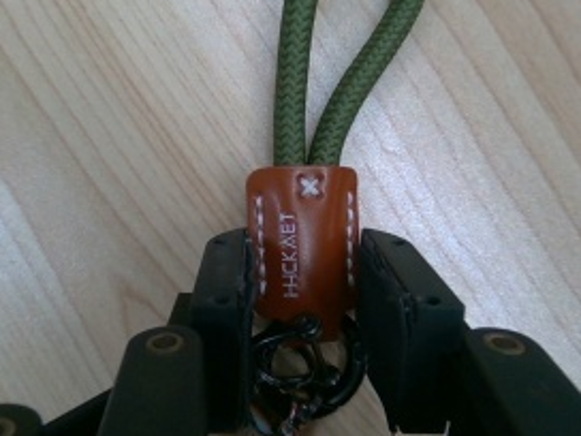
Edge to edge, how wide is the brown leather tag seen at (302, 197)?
1.9 cm
